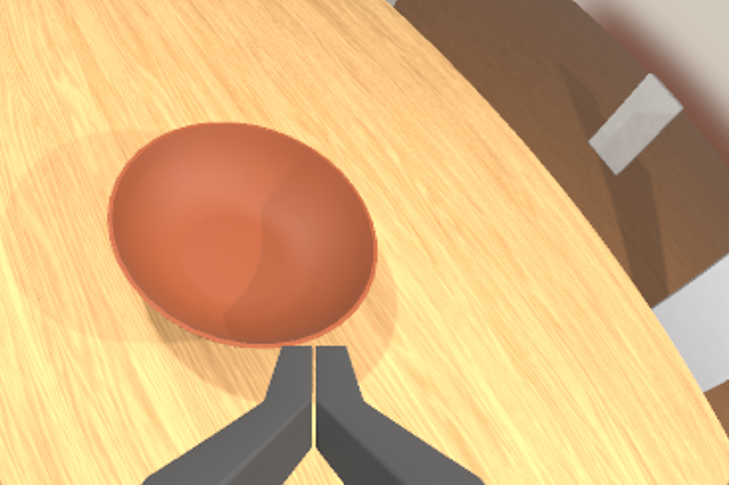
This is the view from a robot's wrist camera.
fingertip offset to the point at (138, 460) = left 10.4 centimetres; down 13.9 centimetres; forward 13.9 centimetres
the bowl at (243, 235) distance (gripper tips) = 28.8 centimetres
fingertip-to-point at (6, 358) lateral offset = left 19.3 centimetres
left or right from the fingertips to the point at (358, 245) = right
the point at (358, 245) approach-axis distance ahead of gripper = 26.5 centimetres
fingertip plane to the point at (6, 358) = 15.7 centimetres
